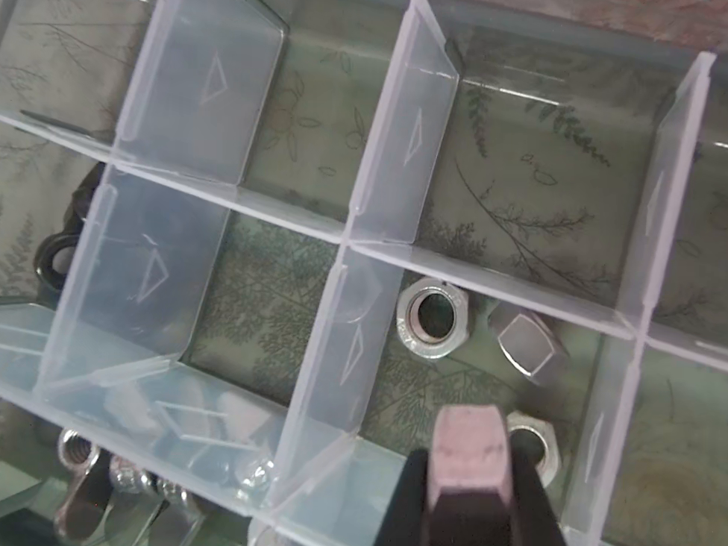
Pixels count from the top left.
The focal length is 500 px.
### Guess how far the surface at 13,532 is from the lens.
208 mm.

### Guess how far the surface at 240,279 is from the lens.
207 mm.

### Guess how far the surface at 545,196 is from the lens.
163 mm.

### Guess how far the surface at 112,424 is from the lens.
158 mm.

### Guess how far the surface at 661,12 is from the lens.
147 mm.

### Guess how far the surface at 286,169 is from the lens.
200 mm.

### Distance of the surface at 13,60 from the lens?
195 mm.

